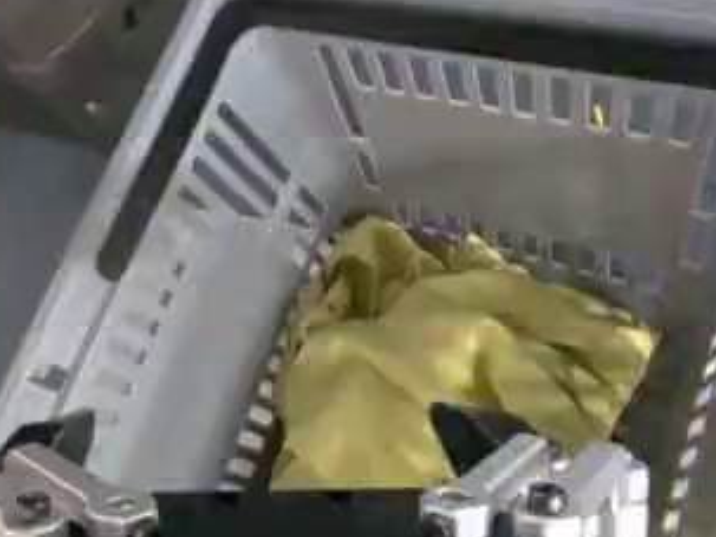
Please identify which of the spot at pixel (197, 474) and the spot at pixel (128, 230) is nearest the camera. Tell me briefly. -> Looks like the spot at pixel (128, 230).
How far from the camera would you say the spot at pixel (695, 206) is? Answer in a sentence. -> It's 33.7cm away.
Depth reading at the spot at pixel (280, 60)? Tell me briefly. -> 36.0cm.
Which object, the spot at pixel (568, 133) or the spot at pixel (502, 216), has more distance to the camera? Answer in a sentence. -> It would be the spot at pixel (502, 216).
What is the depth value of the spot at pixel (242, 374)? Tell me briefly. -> Maybe 42.2cm.
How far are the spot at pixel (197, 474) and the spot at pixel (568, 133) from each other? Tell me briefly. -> Close to 24.6cm.
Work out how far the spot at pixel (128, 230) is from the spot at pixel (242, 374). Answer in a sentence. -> My estimate is 13.5cm.
